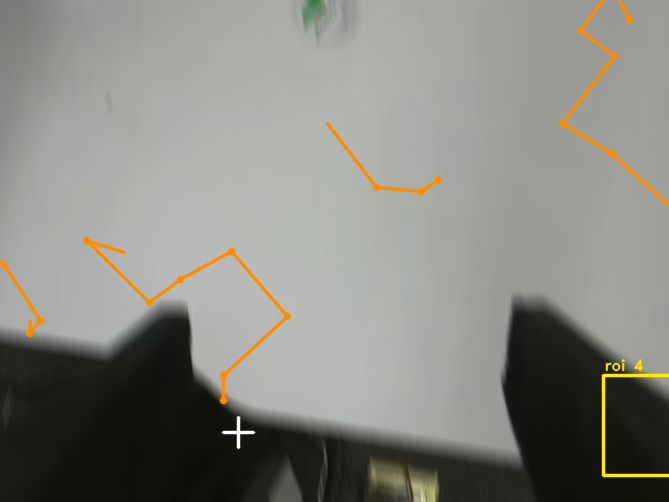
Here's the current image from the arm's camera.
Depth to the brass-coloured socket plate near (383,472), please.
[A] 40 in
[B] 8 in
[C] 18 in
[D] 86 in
A
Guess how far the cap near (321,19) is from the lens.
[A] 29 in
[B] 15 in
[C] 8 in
B
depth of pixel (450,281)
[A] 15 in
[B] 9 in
A
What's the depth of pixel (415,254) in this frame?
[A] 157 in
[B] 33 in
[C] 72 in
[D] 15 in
D
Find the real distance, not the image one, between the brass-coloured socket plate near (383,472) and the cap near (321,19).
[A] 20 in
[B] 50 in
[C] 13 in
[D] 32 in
D
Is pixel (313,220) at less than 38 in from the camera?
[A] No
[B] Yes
B
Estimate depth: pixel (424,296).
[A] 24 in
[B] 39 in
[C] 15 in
C
